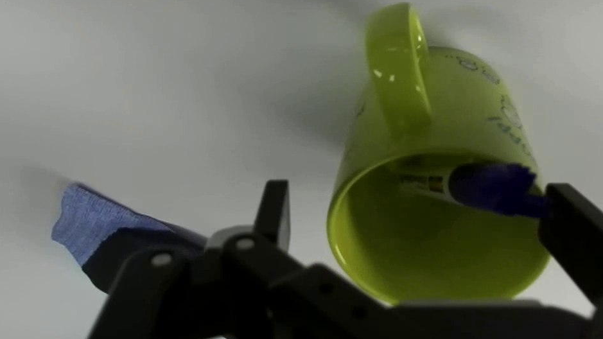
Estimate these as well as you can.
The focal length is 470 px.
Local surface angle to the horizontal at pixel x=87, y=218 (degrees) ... 7 degrees
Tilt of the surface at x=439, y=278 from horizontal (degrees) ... 90 degrees
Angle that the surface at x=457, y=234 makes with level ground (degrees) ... 86 degrees
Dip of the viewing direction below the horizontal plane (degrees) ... 50 degrees
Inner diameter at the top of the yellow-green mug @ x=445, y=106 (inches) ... 3.2in
